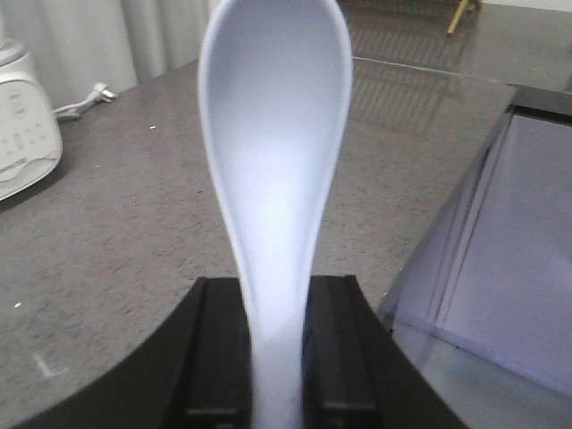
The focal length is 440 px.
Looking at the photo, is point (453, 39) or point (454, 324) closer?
point (453, 39)

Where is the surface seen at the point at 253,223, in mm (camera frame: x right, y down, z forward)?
(-5, 7, 109)

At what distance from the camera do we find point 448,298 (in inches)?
45.56

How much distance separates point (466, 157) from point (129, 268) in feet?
1.608

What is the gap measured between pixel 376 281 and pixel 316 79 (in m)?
0.379

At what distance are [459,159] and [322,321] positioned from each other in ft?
2.022

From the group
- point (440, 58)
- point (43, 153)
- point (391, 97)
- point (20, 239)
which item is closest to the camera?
point (20, 239)

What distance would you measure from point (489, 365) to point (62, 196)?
3.920 ft

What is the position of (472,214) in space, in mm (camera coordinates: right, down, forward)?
(446, 41, 1008)

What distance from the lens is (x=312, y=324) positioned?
0.093 metres

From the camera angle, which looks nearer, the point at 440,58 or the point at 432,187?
the point at 432,187

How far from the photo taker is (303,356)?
9.6 cm

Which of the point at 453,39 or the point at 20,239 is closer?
the point at 20,239

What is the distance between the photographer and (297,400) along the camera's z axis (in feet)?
0.318

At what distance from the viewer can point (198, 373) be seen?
8.1 centimetres

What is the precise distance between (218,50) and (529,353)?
4.171ft

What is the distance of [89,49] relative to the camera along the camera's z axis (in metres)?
0.797

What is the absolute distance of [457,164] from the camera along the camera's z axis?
638 millimetres

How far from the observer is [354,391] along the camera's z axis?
0.074 meters

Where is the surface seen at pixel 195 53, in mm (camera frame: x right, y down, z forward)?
(-182, -328, 1011)

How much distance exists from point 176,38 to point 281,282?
0.976m

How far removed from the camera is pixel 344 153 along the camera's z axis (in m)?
0.665

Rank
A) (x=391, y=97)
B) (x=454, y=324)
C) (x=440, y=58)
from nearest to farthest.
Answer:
1. (x=391, y=97)
2. (x=440, y=58)
3. (x=454, y=324)
